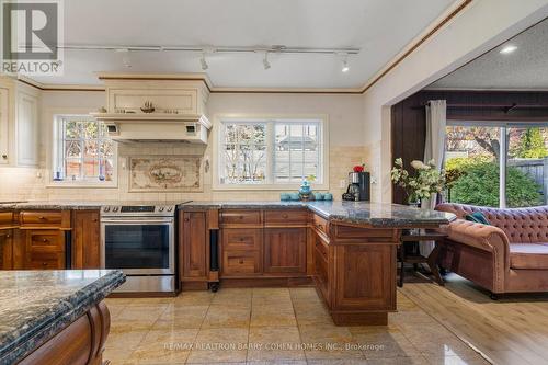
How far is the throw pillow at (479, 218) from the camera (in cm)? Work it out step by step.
Opposite edges: (464, 217), (490, 222)
True span: about 30.6 cm
Span in the image = sqrt((490 - 464)^2 + (222 - 217)^2) = 26 px
Focal length: about 300 px
Distance from the camera = focal length * true span / span in the image = 300 * 30.6 / 26 = 353.1 cm
